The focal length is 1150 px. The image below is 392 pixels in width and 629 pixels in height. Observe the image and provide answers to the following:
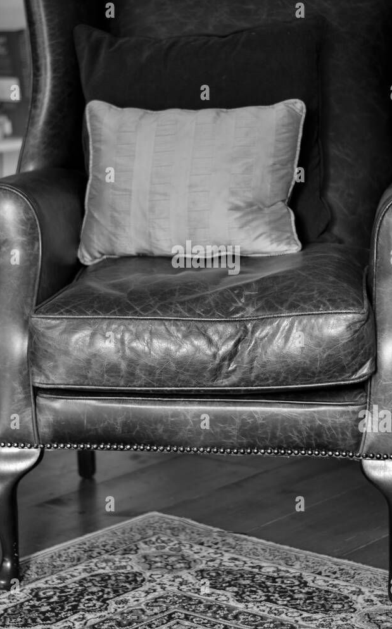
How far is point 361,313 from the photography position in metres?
1.83

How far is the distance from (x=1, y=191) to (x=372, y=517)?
3.17 feet

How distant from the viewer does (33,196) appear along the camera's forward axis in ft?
6.65

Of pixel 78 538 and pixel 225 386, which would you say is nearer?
pixel 225 386

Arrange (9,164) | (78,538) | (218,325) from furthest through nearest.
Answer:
(9,164), (78,538), (218,325)

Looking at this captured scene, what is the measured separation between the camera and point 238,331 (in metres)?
1.84

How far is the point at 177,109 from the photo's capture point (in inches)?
86.4

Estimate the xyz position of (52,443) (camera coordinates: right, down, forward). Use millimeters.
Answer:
(-242, 217, 1947)

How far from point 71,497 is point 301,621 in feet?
2.40

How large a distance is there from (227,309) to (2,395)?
1.35 ft

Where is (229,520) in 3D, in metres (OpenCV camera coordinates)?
(0.07, 0.41, 2.29)

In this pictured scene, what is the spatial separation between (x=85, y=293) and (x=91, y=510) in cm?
59

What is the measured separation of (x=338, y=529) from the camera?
7.31ft

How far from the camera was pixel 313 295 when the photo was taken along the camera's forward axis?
1.86 meters

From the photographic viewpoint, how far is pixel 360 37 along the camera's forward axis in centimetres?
240

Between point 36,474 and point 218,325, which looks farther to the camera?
point 36,474

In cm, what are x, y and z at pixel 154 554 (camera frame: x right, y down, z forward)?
(-8, 44, 213)

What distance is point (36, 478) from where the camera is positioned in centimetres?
255

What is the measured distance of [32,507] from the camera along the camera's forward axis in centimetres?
237

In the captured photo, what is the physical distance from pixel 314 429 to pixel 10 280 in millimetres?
569

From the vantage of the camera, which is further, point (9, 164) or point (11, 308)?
point (9, 164)

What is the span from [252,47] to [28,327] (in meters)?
0.76

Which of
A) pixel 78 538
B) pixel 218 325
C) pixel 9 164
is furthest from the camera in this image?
pixel 9 164
